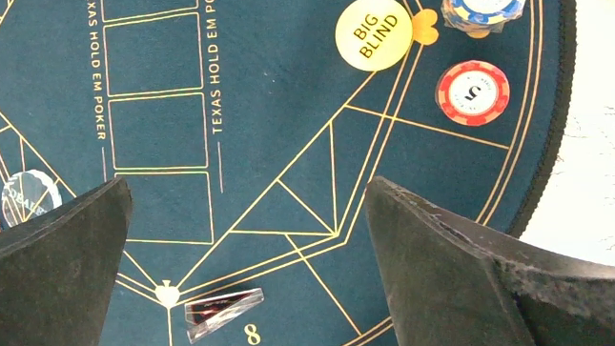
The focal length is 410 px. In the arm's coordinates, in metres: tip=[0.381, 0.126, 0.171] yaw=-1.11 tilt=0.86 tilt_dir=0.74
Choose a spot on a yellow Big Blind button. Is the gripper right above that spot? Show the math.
Yellow Big Blind button: pixel (373, 33)
Spot straight below the gripper: (317, 147)
Gap right in the picture ≈ 0.039 m
Gap up in the picture ≈ 0.079 m
Picture right, in the arm's axes = (cos(yaw), sin(yaw)) = (cos(-1.11), sin(-1.11)) = (0.445, -0.896)
Picture up, in the arm's axes = (-sin(yaw), cos(yaw)) = (0.896, 0.445)
Move = gap right × picture right + gap up × picture up = 0.039 × (0.445, -0.896) + 0.079 × (0.896, 0.445) = (0.088, 0.000) m
New position = tip + move = (0.381, 0.126) + (0.088, 0.000) = (0.469, 0.126) m
Length of the move = √(0.088² + 0.000²) = 0.088 m
Lined up (within 0.02 m)? 0.088 ≥ 0.02, so no
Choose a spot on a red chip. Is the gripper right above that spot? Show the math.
Red chip: pixel (473, 91)
Spot straight below the gripper: (317, 147)
Gap right in the picture ≈ 0.099 m
Gap up in the picture ≈ 0.038 m
Picture right, in the arm's axes = (cos(yaw), sin(yaw)) = (cos(-1.11), sin(-1.11)) = (0.445, -0.896)
Picture up, in the arm's axes = (-sin(yaw), cos(yaw)) = (0.896, 0.445)
Move = gap right × picture right + gap up × picture up = 0.099 × (0.445, -0.896) + 0.038 × (0.896, 0.445) = (0.078, -0.072) m
New position = tip + move = (0.381, 0.126) + (0.078, -0.072) = (0.459, 0.054) m
Length of the move = √(0.078² + (-0.072)²) = 0.106 m
Lined up (within 0.02 m)? 0.106 ≥ 0.02, so no
